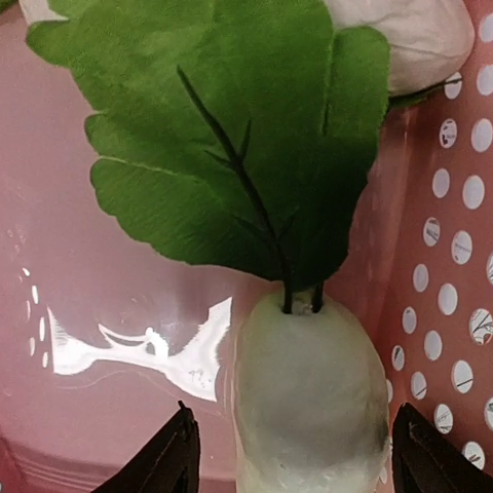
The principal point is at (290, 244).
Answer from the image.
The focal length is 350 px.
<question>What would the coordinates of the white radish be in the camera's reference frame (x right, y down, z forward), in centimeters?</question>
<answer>(0.5, 3.9, 8.2)</answer>
